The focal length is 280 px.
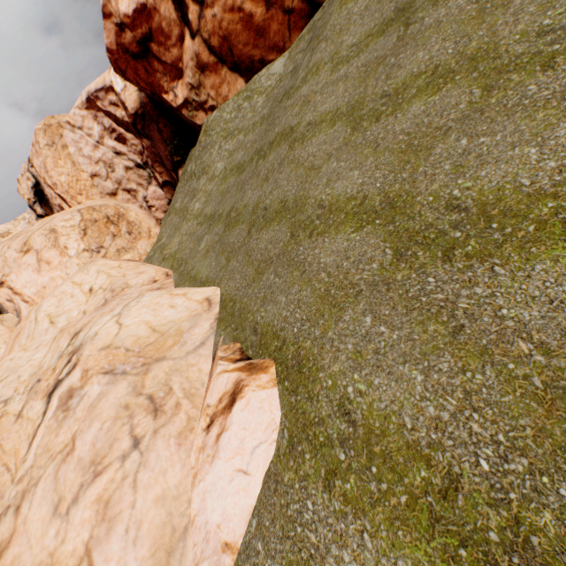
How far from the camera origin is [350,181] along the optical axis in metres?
6.02

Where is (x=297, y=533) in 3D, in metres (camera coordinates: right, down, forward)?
(0.17, 2.86, 3.23)

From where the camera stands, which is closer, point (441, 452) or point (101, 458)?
point (441, 452)

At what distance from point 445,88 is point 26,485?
1190 cm

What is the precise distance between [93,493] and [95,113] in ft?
197

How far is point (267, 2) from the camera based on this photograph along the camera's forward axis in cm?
1731

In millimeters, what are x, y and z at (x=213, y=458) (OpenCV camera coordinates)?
(-1105, 2794, 4504)

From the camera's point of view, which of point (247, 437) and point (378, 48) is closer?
point (247, 437)

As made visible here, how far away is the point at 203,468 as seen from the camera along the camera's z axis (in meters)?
4.50

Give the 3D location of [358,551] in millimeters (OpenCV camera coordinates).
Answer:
(754, 2675, 2820)

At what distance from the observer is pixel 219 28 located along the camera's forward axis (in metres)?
18.8

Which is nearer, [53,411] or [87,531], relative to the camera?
[87,531]

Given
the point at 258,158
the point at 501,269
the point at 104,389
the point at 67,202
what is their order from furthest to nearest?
1. the point at 67,202
2. the point at 258,158
3. the point at 104,389
4. the point at 501,269

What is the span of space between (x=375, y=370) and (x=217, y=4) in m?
24.3

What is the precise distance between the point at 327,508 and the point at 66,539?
5.21m

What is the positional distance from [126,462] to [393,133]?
8566 millimetres

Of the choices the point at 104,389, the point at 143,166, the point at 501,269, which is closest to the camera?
the point at 501,269

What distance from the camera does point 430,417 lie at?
294cm

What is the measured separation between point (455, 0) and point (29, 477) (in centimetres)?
1410

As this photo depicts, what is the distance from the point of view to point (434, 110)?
5156mm

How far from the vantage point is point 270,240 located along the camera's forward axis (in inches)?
300

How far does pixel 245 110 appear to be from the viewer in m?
19.5

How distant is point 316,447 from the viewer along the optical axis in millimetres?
3594
